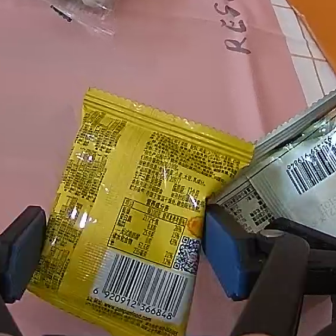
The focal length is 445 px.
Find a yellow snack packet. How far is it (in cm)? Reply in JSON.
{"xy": [143, 188], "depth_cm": 14.8}
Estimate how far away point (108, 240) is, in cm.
14.2
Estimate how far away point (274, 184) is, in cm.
16.0
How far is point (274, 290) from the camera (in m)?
0.07
